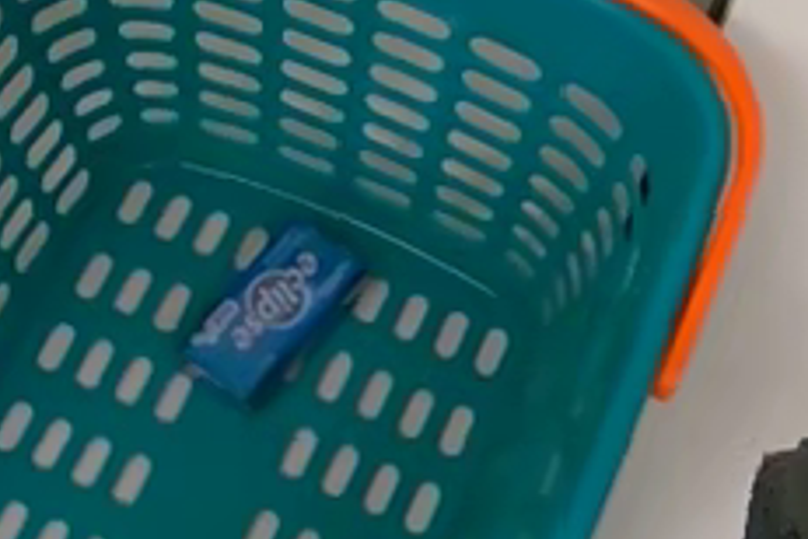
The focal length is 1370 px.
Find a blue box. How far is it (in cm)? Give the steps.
Position in the image: (281, 302)
Opposite edges: (207, 377), (338, 246)
Size in the image = √((338 − 207)² + (377 − 246)²) = 185 px
True size ≈ 7.6 cm
Depth = focal length × true size ÷ size in the image = 1370 × 7.6 ÷ 185 = 56.3 cm
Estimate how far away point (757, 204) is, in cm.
44.1
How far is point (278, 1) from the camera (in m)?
0.485
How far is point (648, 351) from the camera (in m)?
0.351
